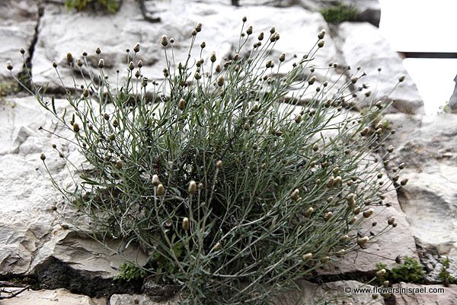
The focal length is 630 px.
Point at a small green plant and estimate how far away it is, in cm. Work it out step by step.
Location: (403, 272)
Endpoints: (378, 277), (424, 270)
Size in the image = sqrt((424 - 378)**2 + (277 - 270)**2) = 47 px
Real size ~ 11.7 cm
Distance from the camera = focal length * real size / size in the image = 630 * 11.7 / 47 = 156.8 cm
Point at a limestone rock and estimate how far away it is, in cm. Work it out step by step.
Location: (375, 58)
Endpoints: (343, 23), (415, 113)
Size in the image = sqrt((415 - 343)**2 + (113 - 23)**2) = 115 px
Real size ~ 38.9 cm
Distance from the camera = focal length * real size / size in the image = 630 * 38.9 / 115 = 213.1 cm
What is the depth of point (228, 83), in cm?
155.4
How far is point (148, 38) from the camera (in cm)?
213.3
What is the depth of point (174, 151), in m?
1.45
